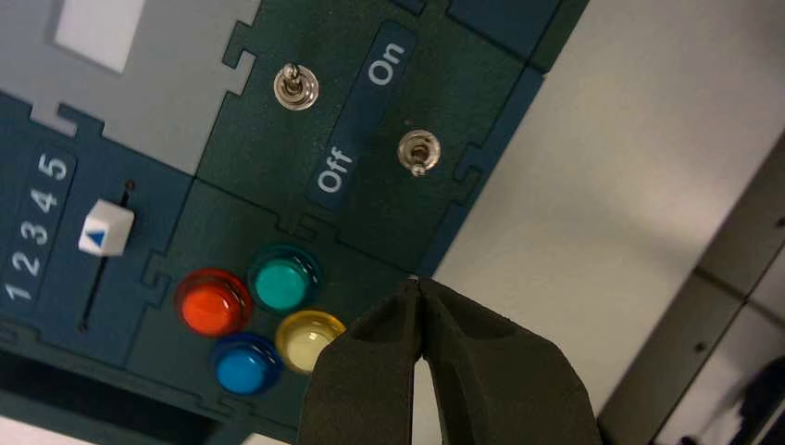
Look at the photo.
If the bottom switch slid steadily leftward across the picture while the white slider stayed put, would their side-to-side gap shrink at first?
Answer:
yes
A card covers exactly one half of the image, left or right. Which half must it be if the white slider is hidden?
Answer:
left
